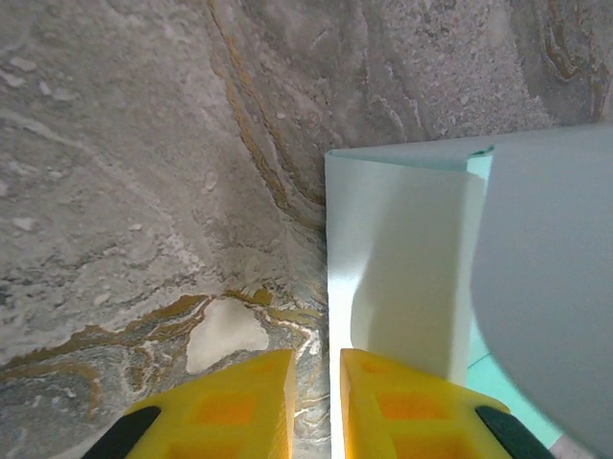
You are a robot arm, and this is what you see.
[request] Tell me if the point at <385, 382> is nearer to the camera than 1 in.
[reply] no
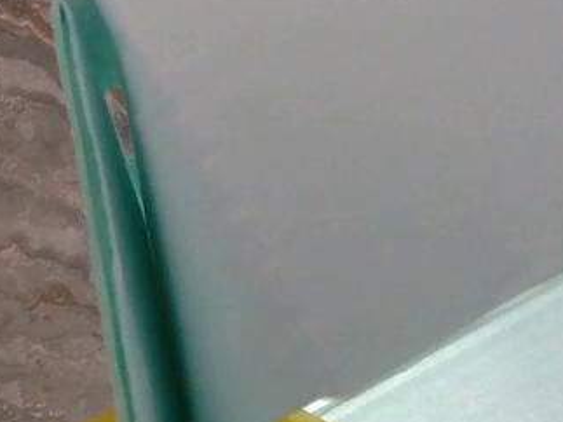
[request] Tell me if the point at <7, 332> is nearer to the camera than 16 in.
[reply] yes
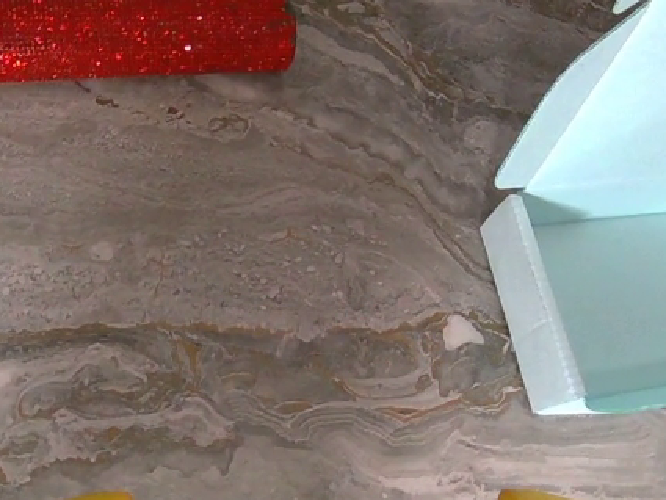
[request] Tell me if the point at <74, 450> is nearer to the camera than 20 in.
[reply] yes
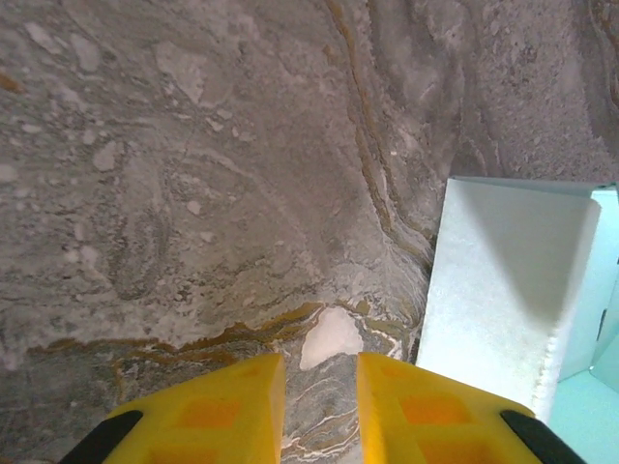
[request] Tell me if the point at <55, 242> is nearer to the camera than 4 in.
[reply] yes
